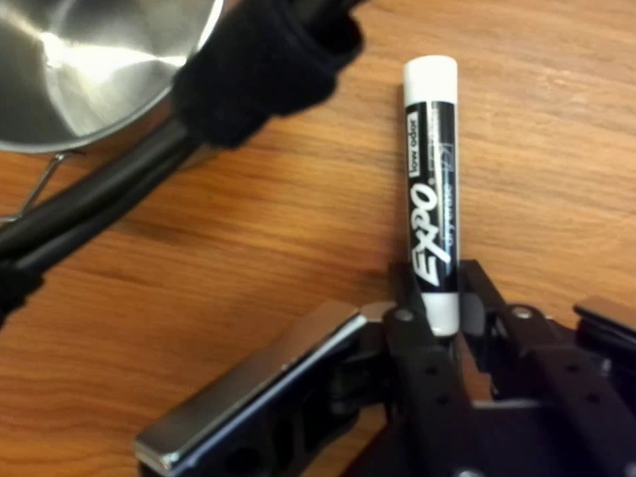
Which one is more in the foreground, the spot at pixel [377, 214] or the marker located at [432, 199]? The marker located at [432, 199]
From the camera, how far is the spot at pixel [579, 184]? 18.4 centimeters
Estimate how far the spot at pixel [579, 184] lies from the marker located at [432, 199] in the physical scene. 7.0 centimeters
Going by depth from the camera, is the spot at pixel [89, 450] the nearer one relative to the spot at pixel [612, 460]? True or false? False
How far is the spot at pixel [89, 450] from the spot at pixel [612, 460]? 20.5 centimeters
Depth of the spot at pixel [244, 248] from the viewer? 20.1 centimeters
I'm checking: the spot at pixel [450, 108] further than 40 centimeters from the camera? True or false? False
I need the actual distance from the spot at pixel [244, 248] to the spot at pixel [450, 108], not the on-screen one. 9.7 centimeters
